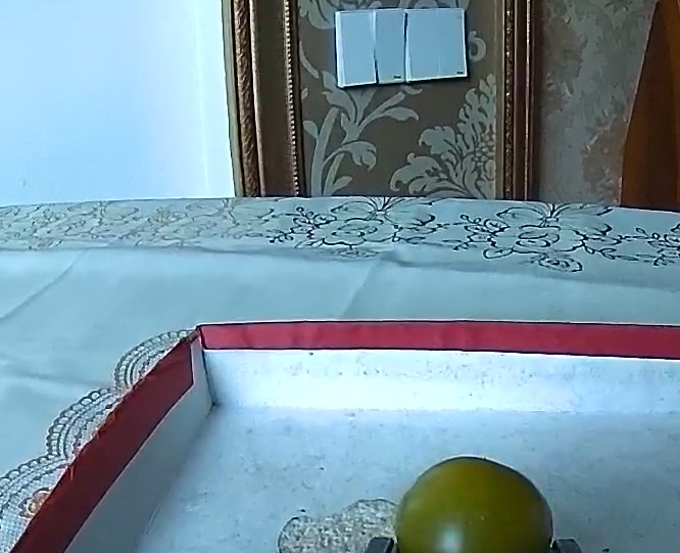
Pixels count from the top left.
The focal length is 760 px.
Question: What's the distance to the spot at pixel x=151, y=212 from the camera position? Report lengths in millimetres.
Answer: Depth: 583 millimetres.

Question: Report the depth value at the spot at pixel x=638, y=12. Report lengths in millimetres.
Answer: Close to 1094 millimetres.

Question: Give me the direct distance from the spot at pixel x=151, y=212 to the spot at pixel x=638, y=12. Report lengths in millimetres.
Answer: Straight line: 872 millimetres.

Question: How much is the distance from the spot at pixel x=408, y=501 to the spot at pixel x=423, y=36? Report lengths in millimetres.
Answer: Around 811 millimetres, point to point.

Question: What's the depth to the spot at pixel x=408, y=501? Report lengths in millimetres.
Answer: 150 millimetres.

